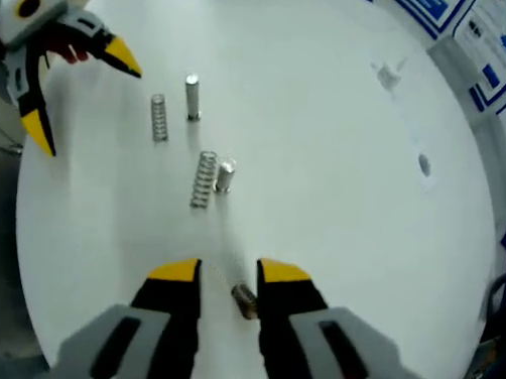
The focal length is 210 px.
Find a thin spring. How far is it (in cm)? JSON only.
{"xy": [205, 173], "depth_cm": 19.7}
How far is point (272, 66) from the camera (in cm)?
26.8
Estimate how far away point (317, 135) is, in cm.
23.2
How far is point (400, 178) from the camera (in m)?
0.228
